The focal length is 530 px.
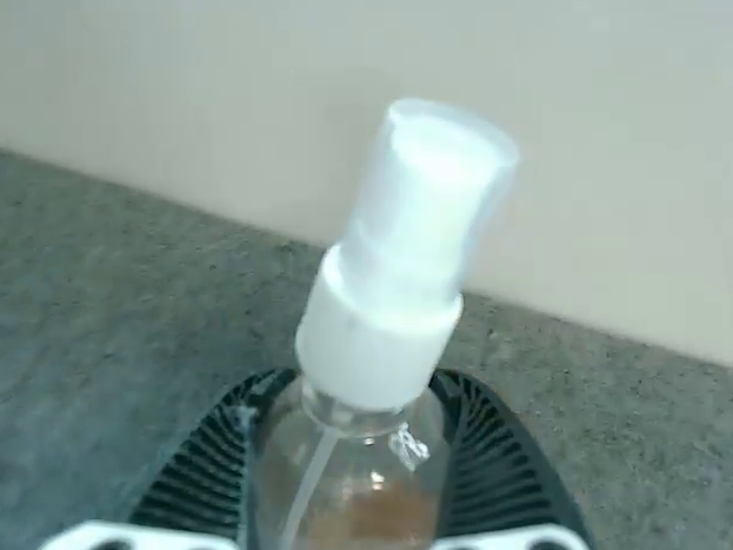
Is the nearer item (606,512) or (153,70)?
(606,512)

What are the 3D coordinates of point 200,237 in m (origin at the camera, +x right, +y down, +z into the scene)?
(-0.110, -0.025, 0.356)

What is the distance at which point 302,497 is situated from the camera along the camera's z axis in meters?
0.101

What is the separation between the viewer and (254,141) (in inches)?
12.61

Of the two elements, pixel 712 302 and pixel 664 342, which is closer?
pixel 712 302

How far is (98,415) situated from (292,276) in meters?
0.128

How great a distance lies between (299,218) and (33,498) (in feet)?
0.668

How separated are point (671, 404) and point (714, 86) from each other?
15.5cm

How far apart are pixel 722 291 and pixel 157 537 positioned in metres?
0.285

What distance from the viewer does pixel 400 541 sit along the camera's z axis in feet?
0.335

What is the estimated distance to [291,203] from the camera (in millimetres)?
342

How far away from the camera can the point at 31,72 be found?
0.355m

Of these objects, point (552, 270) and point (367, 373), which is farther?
point (552, 270)

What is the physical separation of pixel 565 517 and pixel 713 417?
0.237 m

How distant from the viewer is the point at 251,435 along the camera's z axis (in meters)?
0.098

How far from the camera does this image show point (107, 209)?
37.4 centimetres

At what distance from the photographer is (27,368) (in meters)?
0.286

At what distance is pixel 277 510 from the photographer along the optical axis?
0.331 ft

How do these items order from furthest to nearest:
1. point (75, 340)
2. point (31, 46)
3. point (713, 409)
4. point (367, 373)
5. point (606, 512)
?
point (31, 46)
point (75, 340)
point (713, 409)
point (606, 512)
point (367, 373)

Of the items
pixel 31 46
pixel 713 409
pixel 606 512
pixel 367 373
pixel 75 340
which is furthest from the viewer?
pixel 31 46

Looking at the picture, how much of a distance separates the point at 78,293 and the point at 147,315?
48mm

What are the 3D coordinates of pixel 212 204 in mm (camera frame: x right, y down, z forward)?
(-107, -49, 372)

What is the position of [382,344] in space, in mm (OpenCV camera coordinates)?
(3, 12, 90)
